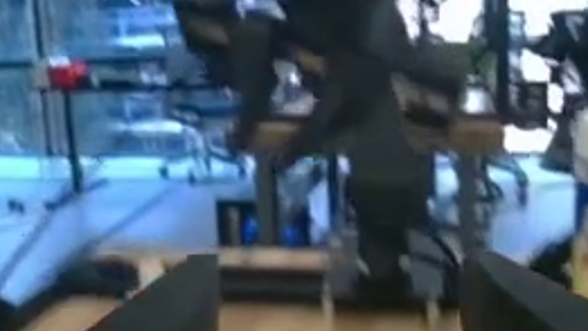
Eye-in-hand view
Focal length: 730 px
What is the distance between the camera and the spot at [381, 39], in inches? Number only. 16.4
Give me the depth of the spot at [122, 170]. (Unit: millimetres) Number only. 5220
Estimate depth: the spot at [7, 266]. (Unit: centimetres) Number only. 366.7
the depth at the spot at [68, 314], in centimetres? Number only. 78.5
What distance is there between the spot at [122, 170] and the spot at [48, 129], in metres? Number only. 0.652
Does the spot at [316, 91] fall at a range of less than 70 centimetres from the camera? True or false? True.
